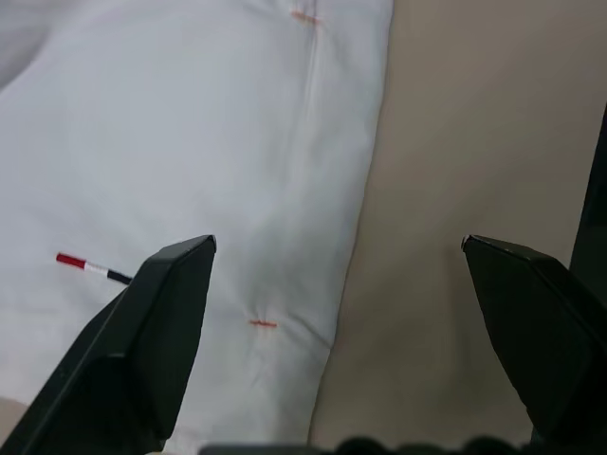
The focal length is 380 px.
1. In terms of distance from the camera, does point (361,17) exceed point (446,278)? Format: JSON
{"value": true}
2. Which one is more distant from the lens: point (291,397) or point (101,240)? Format: JSON
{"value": "point (101,240)"}
3. Find out if point (320,421) is farther than 0.074 meters from the camera
Format: JSON
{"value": true}
